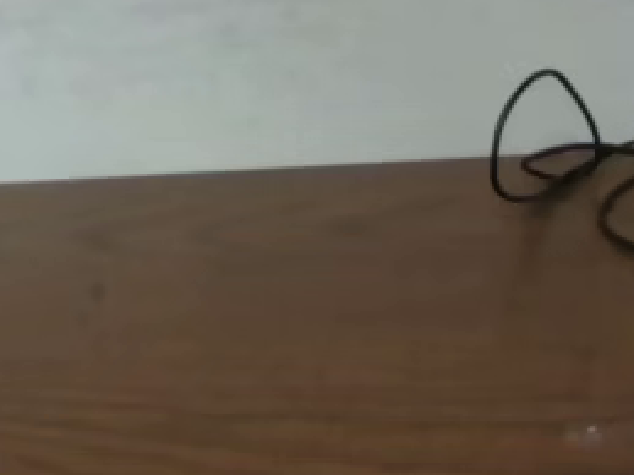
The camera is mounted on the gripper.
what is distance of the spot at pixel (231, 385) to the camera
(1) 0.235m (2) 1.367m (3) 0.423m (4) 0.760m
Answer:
(3) 0.423m
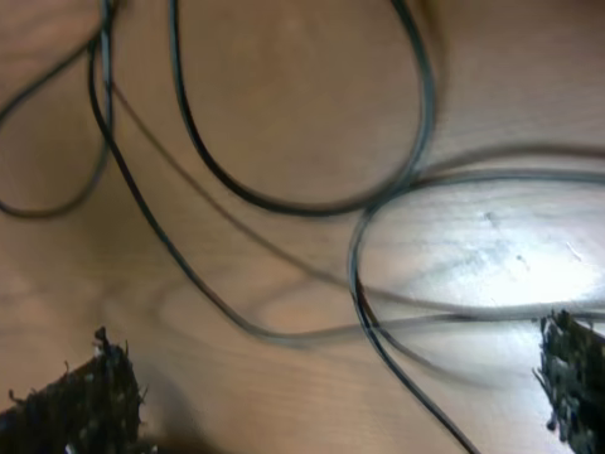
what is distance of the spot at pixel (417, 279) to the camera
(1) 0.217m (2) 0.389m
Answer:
(1) 0.217m
